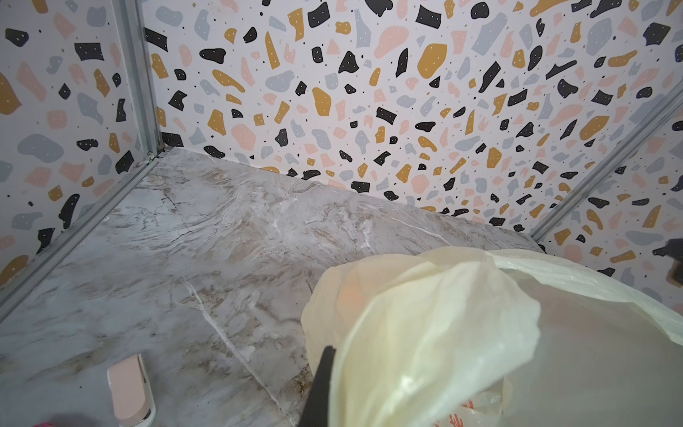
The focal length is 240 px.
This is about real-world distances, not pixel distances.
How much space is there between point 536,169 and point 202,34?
2.929 ft

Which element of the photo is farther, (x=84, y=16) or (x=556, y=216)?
(x=556, y=216)

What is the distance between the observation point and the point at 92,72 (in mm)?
390

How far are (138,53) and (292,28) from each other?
0.289m

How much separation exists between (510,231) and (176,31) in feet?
3.317

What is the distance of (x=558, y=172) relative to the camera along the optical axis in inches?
27.84

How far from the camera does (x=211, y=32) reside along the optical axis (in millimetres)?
455

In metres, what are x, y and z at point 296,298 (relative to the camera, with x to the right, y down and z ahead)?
(-0.065, 0.114, 0.380)

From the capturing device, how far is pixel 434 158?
65.9cm

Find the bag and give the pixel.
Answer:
(425, 332)

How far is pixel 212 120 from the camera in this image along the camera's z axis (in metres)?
0.553

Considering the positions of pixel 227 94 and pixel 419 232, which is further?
pixel 419 232

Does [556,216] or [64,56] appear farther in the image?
[556,216]

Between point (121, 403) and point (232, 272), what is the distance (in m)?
0.185

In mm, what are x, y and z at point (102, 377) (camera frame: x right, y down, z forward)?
(-244, 150, 248)

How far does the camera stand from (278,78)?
1.686 ft

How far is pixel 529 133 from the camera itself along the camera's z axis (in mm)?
633

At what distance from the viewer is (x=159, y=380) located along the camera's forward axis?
261 millimetres
